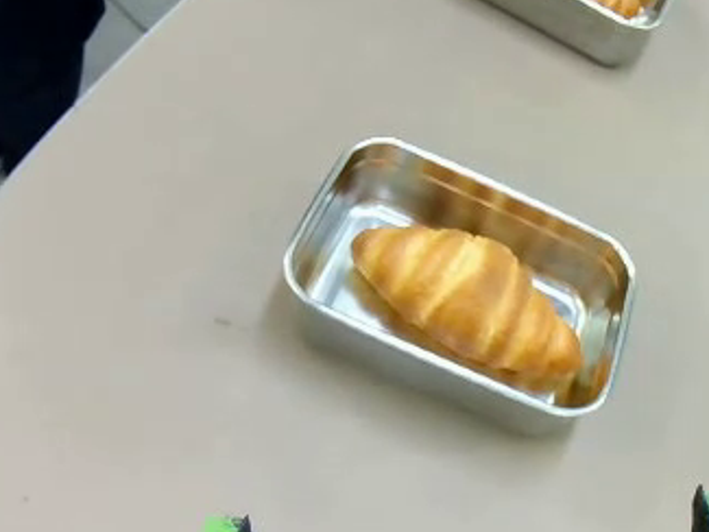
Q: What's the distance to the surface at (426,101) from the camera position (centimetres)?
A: 57.0
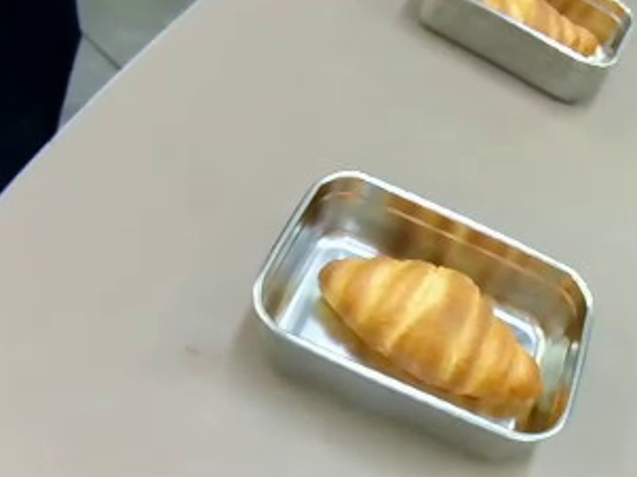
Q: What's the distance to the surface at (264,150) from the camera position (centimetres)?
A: 54.4
